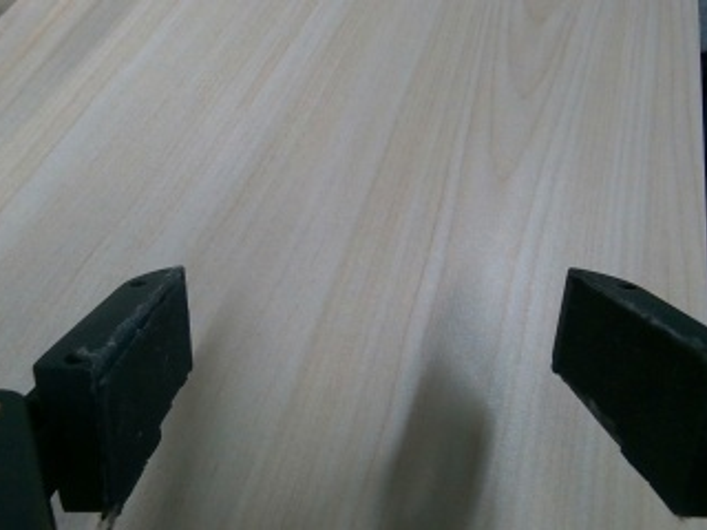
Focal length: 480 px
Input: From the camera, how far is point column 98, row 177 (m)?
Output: About 0.124 meters
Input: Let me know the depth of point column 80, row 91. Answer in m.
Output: About 0.134 meters
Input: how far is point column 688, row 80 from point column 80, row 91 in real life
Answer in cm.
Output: About 21.8 centimeters
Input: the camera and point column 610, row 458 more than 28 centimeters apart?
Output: Nope
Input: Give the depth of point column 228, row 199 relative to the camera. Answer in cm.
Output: About 13.0 centimeters
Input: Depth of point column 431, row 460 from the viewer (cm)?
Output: About 11.2 centimeters
